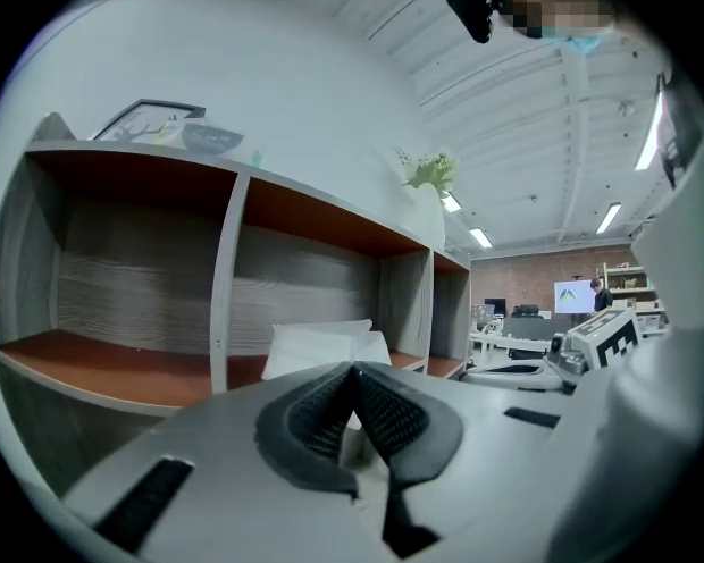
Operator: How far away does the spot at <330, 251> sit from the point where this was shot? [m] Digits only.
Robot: 0.322
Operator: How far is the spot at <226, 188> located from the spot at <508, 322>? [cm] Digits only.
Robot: 266.0
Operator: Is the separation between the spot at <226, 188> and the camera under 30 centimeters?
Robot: yes
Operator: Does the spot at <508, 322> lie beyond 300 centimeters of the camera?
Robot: no
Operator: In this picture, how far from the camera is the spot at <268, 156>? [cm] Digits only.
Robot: 24.9
